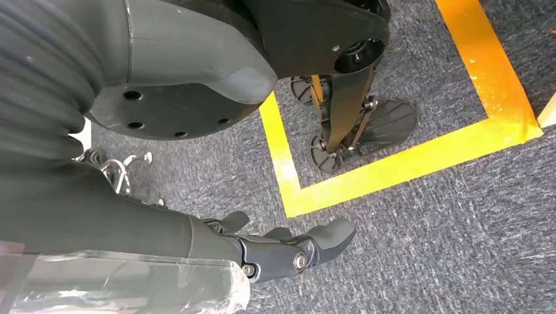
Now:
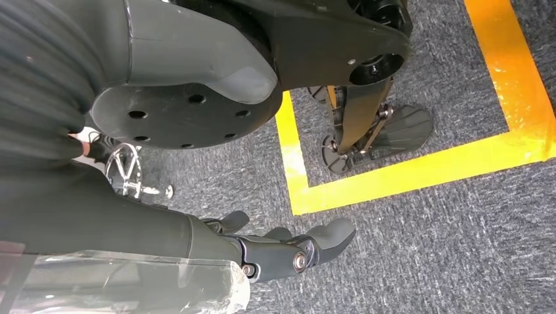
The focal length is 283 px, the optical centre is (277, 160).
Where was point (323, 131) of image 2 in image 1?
[311, 132]
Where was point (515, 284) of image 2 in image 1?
[508, 265]
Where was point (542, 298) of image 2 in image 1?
[534, 276]
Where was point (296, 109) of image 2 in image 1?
[282, 113]
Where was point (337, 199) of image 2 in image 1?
[330, 198]
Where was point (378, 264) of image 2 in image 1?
[375, 259]
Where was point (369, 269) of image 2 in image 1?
[366, 265]
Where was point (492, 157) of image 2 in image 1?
[474, 144]
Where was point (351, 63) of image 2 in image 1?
[335, 49]
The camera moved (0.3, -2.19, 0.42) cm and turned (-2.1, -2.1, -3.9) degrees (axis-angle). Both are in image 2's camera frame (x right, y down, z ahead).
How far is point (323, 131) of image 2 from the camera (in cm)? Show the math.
Match in image 1: (311, 132)
Lens distortion: small
Corrected for the turn = (311, 132) rotated by (2.1, 2.1, 3.9) degrees = (324, 124)
Shift in y = 124 - 131 = -7 px, too small to triangulate
Depth by eye ≈ 89.3 cm
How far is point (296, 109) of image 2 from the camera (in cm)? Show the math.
Match in image 1: (282, 113)
Lens distortion: small
Corrected for the turn = (282, 113) rotated by (2.1, 2.1, 3.9) degrees = (296, 103)
Shift in y = 103 - 109 = -6 px, too small to triangulate
Depth by eye ≈ 97.0 cm
